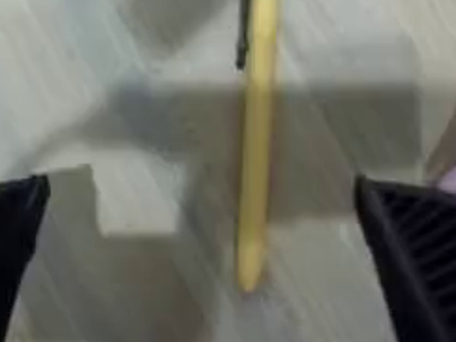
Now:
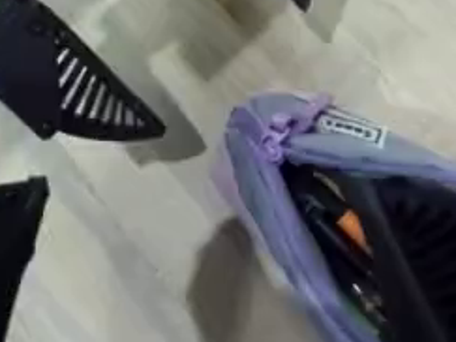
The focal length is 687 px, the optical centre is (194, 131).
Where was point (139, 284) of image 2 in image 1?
[265, 335]
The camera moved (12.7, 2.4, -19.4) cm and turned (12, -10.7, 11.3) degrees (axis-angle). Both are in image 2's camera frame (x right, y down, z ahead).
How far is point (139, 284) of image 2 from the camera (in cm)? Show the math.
In image 1: (265, 335)
Lens distortion: small
Without the rotation = (265, 335) rotated by (-12, 10.7, -11.3) degrees = (472, 483)
Shift in x = 472 - 139 = 333 px
Pixels from centre = 472 - 194 = 278 px
Depth = (focal length × move right - pixels from centre × move ahead) / shift = (687 × 12.7 - 278 × (-19.4)) / 333 = (8724.9 - (-5393.2)) / 333 = 14118.1 / 333 = 42.4 cm
